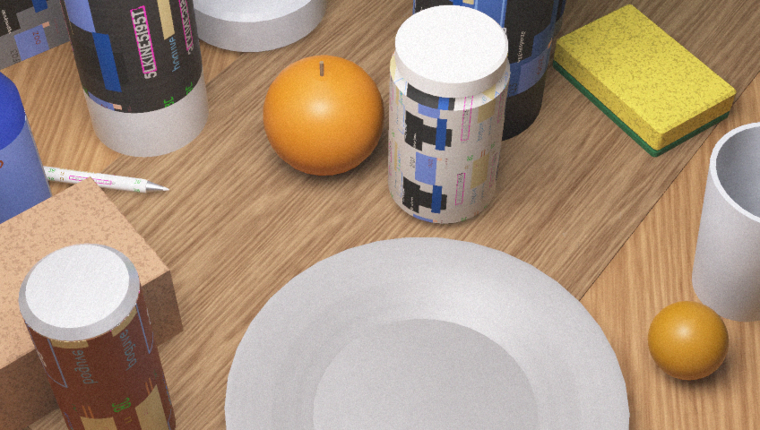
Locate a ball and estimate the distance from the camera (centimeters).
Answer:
(687, 340), 61.6 centimeters

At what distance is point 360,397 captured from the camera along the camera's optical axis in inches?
24.82

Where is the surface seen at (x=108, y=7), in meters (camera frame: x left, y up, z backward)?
(0.150, 0.115, -0.648)

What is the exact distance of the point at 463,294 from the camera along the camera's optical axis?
0.666 m

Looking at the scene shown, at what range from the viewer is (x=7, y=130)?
0.626 metres

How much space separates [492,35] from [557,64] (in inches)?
6.53

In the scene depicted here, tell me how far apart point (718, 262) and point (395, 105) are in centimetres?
19.6

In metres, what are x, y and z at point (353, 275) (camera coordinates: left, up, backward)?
(0.015, -0.034, -0.666)

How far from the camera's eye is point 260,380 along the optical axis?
2.044 feet

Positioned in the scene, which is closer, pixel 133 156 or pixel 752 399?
pixel 752 399

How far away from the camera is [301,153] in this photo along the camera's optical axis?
2.282 feet

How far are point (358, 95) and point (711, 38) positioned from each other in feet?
0.914

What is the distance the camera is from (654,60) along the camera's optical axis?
2.515ft

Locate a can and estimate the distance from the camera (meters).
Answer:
(96, 339), 0.506 meters

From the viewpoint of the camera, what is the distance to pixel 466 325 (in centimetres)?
66.0

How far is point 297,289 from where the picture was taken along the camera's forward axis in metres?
0.655

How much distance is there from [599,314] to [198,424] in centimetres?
23.4

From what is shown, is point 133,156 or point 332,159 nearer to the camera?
point 332,159

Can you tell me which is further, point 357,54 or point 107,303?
point 357,54
